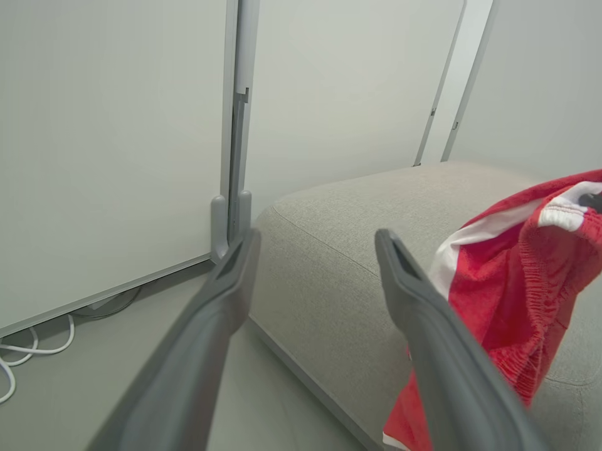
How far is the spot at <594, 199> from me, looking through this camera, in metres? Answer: Looks like 0.178 metres.
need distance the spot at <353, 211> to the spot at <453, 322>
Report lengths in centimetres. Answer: roughly 45.6 centimetres
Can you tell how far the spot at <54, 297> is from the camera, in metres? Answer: 0.612 metres, roughly.
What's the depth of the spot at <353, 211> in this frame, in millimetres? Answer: Estimated at 516 millimetres.
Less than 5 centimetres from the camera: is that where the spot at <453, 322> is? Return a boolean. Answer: False
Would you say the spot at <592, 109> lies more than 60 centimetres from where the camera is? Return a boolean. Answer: True
